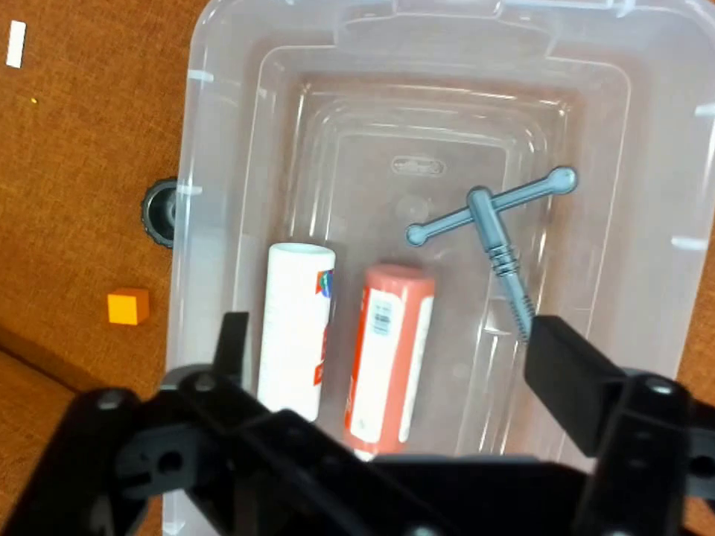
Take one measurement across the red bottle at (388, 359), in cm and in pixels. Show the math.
Actual size ≈ 5.2 cm
Opposite edges: (355, 354), (421, 364)
Apparent size = √((421 - 355)² + (364 - 354)²) = 67 px
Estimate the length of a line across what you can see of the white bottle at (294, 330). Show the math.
Actual size ≈ 5.1 cm
Opposite edges: (263, 327), (325, 334)
Apparent size = √((325 - 263)² + (334 - 327)²) = 62 px
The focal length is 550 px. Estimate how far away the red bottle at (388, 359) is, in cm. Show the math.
Depth = focal length · actual size / apparent size = 550 · 5.2 / 67 = 42.7 cm
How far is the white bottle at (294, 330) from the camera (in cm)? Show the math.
Depth = focal length · actual size / apparent size = 550 · 5.1 / 62 = 45.2 cm
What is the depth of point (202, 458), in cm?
11.6
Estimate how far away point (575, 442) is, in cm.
13.6
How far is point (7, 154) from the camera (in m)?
0.512
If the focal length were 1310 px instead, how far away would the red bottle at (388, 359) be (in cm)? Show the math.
Depth = focal length · actual size / apparent size = 1310 · 5.2 / 67 = 101.7 cm
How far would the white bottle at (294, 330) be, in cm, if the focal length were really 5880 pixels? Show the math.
Depth = focal length · actual size / apparent size = 5880 · 5.1 / 62 = 483.7 cm
